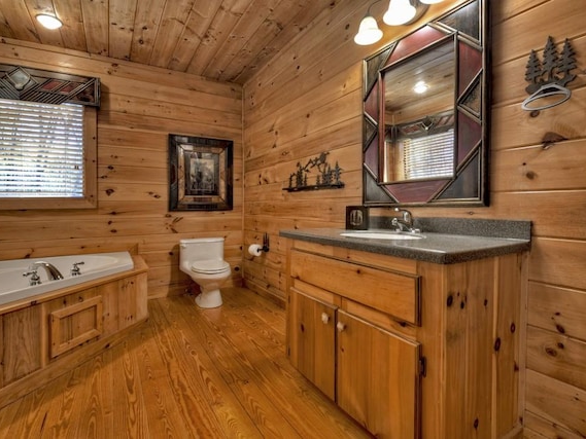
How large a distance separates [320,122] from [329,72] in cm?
38

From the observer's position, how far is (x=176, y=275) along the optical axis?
3.49 metres

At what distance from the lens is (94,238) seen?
3.08 meters

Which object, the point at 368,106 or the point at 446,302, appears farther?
the point at 368,106

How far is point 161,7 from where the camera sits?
2.36 meters

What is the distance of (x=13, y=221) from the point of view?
2.77 meters

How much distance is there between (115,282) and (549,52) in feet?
9.05

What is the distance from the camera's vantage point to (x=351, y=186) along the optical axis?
2185 mm

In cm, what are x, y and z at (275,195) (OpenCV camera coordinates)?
(-18, -24, 315)

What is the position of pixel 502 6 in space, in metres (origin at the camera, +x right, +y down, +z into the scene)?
(0.91, -0.93, 1.37)

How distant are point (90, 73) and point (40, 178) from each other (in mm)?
1124

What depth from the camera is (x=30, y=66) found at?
9.20ft

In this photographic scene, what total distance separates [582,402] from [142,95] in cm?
394

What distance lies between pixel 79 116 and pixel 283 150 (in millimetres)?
1976

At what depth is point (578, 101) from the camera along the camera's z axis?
45.5 inches

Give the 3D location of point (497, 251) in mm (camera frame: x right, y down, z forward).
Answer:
(752, 117, 1151)

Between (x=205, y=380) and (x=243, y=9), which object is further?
(x=243, y=9)

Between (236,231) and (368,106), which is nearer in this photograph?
(368,106)

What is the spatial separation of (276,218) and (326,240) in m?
1.71

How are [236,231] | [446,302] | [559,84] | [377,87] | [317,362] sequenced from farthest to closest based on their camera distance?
[236,231] → [377,87] → [317,362] → [559,84] → [446,302]

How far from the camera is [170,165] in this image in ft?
11.2

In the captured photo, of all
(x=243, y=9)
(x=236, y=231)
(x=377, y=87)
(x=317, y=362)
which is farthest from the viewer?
(x=236, y=231)

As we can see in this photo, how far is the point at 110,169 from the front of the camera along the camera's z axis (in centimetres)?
314
